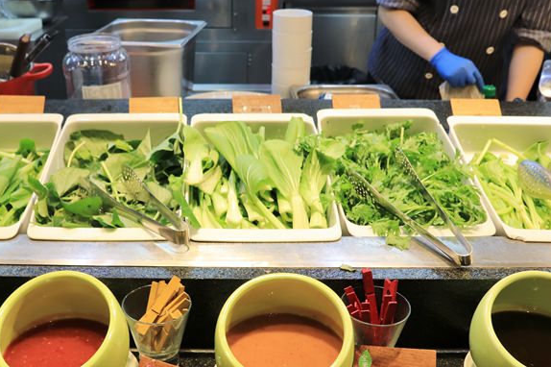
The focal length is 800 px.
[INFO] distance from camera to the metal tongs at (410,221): 42.1 inches
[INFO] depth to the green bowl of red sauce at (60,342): 37.0 inches
